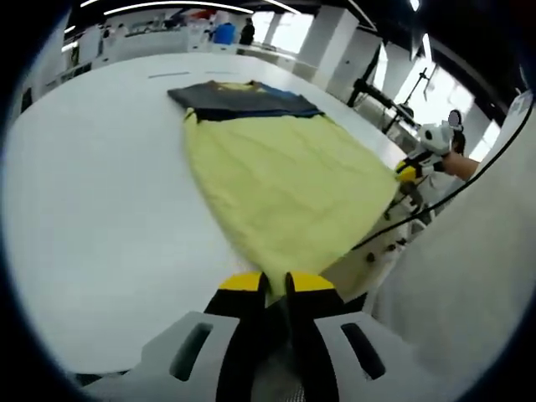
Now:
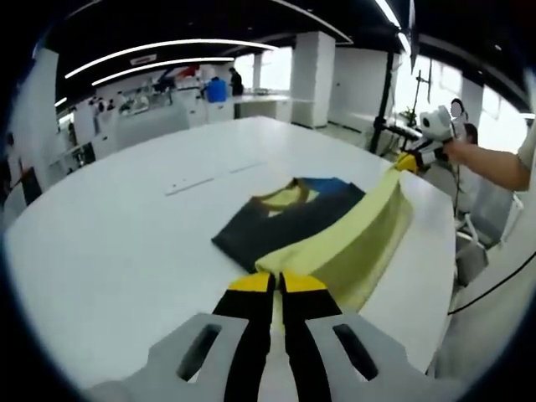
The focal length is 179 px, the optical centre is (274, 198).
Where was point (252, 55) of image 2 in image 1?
[272, 13]
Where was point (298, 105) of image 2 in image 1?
[300, 67]
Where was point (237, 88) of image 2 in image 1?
[246, 38]
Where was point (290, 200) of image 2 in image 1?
[241, 88]
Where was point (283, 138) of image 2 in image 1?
[263, 69]
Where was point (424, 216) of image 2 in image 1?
[370, 145]
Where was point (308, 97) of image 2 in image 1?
[314, 64]
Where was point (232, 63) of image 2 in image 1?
[250, 15]
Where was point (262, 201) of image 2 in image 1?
[218, 83]
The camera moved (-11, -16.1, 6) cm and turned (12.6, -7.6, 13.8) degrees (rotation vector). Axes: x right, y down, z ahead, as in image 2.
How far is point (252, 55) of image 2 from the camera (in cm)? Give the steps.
Match in image 1: (272, 13)
Lens distortion: too large to triangulate
Depth ≈ 453.5 cm
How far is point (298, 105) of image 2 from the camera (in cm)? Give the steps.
Match in image 1: (300, 67)
Lens distortion: too large to triangulate
Depth ≈ 376.5 cm
